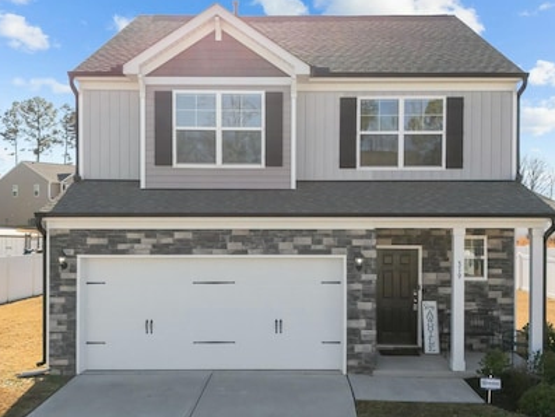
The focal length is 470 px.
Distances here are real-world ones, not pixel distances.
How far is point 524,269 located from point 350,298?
1311 cm

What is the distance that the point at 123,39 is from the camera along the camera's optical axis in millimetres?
11671

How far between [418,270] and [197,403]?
529 centimetres

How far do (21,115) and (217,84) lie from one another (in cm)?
5333

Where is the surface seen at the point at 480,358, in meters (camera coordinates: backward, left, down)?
(-9.23, -4.05, 3.00)

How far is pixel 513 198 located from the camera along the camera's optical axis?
354 inches

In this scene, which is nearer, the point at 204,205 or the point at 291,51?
the point at 204,205

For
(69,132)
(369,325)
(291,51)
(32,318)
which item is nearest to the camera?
(369,325)

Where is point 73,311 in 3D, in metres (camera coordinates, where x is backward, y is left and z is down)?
(-8.68, 3.72, 1.88)

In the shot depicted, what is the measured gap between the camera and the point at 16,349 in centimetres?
1034

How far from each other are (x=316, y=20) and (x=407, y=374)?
9.43 m

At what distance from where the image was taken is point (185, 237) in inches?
346

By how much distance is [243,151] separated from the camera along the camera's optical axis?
31.7 feet

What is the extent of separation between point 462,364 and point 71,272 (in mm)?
7333

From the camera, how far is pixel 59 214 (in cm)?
850

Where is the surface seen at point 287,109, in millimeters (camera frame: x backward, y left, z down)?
(-9615, -202, -1987)

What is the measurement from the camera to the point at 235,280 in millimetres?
8869

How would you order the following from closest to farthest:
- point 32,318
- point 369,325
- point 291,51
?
point 369,325
point 291,51
point 32,318

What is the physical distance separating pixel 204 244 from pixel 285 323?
2127 mm

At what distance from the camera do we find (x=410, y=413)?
6790 millimetres

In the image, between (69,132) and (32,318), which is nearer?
(32,318)

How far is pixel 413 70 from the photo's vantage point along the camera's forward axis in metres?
9.92

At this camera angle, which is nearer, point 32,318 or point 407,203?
point 407,203
